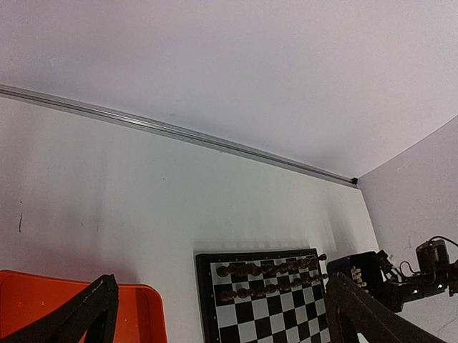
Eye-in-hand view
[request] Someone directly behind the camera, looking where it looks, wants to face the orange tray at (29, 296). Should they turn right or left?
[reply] left
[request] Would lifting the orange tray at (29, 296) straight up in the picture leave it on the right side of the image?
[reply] no
